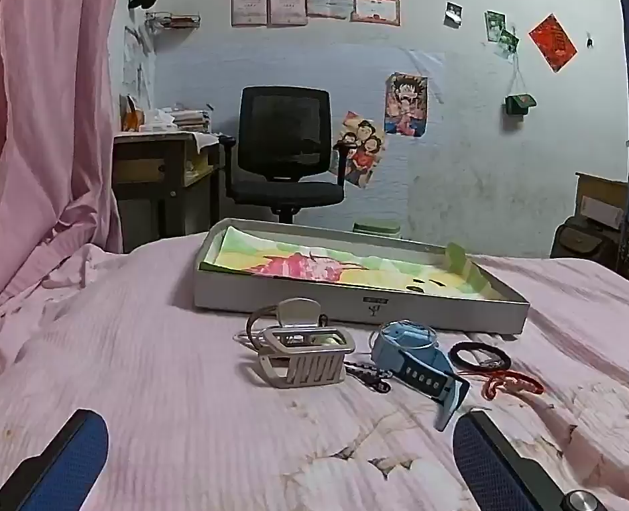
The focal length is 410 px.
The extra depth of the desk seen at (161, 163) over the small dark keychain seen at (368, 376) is 0.761 m.
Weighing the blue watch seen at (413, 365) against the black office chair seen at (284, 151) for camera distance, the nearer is the blue watch.
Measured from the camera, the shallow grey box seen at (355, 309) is 0.368 m away.
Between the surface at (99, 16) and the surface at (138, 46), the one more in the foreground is the surface at (99, 16).
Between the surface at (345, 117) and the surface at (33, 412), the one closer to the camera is the surface at (33, 412).
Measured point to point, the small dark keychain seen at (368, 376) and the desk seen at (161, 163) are 0.943 m apart.
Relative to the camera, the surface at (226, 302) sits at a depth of 0.355 m.
